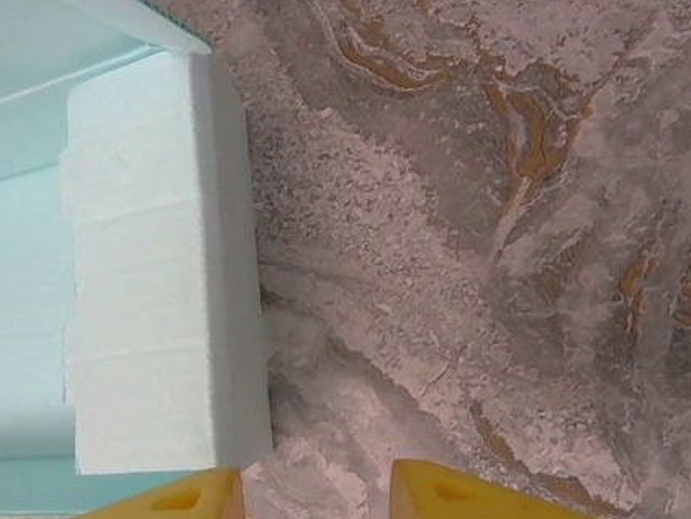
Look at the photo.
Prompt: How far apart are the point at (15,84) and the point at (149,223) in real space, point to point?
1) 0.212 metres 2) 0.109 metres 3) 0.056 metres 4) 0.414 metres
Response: 3

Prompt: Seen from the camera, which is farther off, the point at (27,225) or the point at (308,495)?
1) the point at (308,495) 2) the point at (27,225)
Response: 2

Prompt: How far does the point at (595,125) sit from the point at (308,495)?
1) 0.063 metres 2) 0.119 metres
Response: 2

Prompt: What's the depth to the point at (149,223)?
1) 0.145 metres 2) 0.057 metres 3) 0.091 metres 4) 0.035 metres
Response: 1

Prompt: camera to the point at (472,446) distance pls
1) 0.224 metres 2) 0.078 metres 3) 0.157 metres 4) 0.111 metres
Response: 3

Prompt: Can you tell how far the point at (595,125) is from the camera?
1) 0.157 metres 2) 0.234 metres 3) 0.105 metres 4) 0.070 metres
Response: 1

